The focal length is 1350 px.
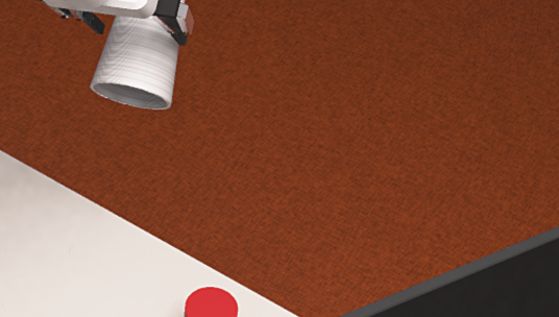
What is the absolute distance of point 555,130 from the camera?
8.803ft

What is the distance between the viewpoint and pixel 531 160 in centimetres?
261.6

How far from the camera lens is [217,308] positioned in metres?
1.236

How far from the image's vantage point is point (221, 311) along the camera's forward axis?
4.048 feet

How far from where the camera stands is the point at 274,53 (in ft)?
9.033

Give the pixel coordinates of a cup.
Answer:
(139, 59)

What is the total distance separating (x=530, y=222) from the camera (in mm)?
2496

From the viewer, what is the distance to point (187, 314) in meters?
1.227

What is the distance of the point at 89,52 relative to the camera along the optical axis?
2692 millimetres
